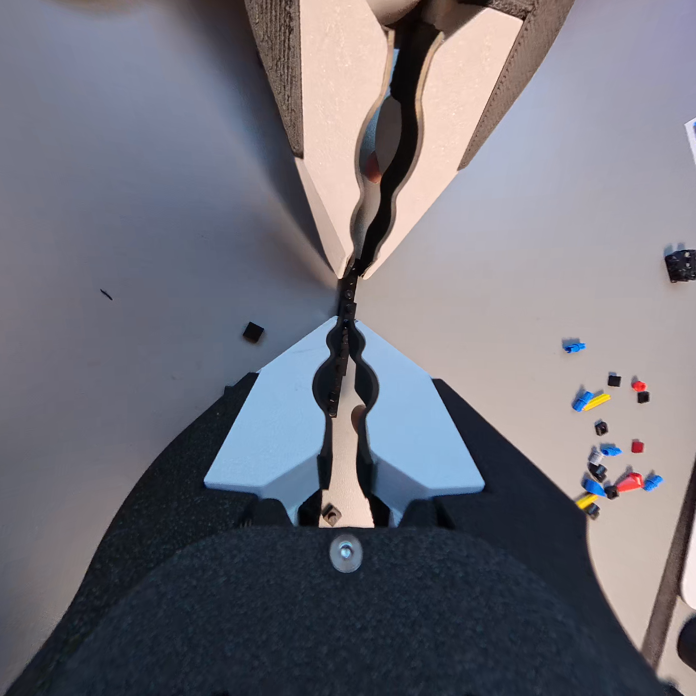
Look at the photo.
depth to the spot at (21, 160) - 123 mm
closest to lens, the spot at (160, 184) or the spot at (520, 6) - The spot at (520, 6)
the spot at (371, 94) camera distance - 89 mm
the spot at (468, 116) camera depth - 100 mm
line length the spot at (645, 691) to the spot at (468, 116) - 139 mm
